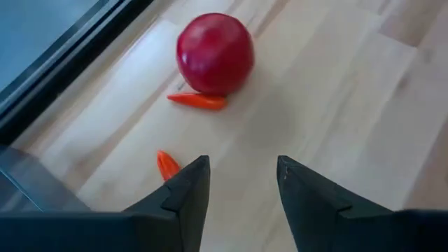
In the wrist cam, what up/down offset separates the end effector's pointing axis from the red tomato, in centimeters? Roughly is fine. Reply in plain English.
Measured in the wrist cam image, the red tomato's vertical distance from the end effector's aim line is 5 centimeters up.

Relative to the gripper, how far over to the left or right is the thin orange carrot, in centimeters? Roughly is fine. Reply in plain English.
Laterally, the thin orange carrot lies away from the gripper tips by 4 centimeters left.

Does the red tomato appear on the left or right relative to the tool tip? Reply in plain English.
To reach the red tomato, the hand has to go left.

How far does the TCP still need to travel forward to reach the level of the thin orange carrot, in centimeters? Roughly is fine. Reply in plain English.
The approach depth from the fingertips to the thin orange carrot is about 11 centimeters.

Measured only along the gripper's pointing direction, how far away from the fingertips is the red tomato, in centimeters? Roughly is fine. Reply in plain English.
In the pointing direction, the distance still to close between the jaws and the red tomato is 8 centimeters.

